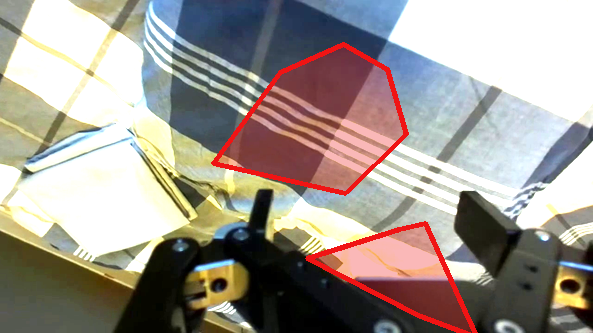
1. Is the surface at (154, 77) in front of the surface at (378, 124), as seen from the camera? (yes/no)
No.
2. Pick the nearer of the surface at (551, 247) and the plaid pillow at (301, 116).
The surface at (551, 247).
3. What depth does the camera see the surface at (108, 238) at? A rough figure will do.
59 cm.
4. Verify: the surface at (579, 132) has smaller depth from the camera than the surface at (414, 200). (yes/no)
Yes.
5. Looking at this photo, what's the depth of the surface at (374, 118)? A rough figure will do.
25 cm.
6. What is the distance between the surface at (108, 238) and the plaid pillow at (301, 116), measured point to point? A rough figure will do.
49 cm.
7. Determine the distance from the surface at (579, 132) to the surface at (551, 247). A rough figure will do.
17 cm.
